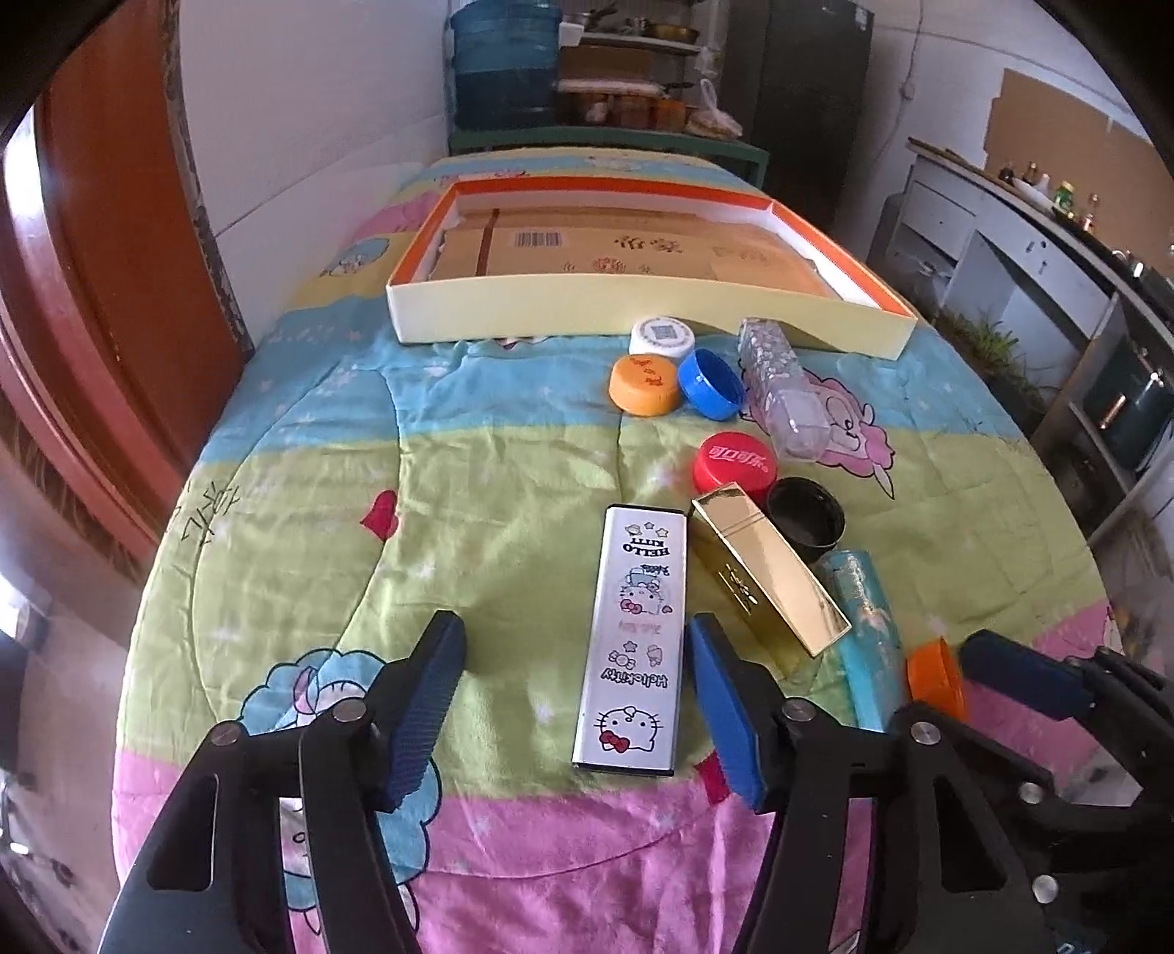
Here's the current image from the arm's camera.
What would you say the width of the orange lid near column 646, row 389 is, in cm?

Best guess: 2.8cm.

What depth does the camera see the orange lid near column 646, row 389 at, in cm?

I'd estimate 17.3cm.

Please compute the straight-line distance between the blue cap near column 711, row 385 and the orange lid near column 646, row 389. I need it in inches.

Close to 1.1in.

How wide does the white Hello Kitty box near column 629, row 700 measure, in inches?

Best guess: 1.0in.

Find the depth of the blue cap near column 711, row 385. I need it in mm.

The depth is 172mm.

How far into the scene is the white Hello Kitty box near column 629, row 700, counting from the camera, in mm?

The white Hello Kitty box near column 629, row 700 sits about 105mm away.

